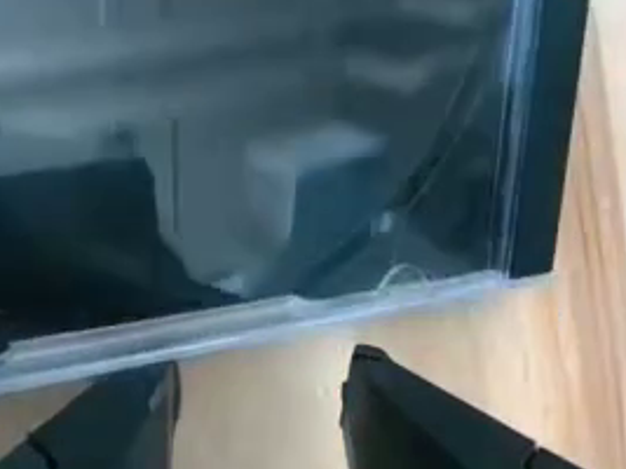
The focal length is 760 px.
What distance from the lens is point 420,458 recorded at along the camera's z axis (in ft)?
0.266

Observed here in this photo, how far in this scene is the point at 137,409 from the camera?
0.267 ft

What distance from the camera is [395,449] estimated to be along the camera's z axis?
8.8cm

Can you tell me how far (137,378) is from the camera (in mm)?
91

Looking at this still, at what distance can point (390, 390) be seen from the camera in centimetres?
9.3

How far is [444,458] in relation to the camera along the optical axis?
0.251ft

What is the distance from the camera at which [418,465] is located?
0.082 m

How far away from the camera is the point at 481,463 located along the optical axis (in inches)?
2.95
